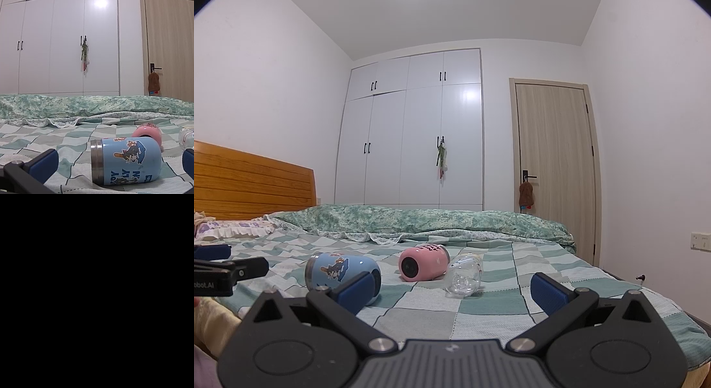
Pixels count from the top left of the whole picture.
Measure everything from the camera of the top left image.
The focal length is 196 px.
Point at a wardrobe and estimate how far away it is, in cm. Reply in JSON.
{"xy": [59, 32], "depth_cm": 228.0}
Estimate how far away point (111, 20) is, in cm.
233.4
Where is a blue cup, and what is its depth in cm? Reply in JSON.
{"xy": [126, 162], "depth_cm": 29.4}
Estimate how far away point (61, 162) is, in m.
0.404
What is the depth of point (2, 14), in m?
2.213
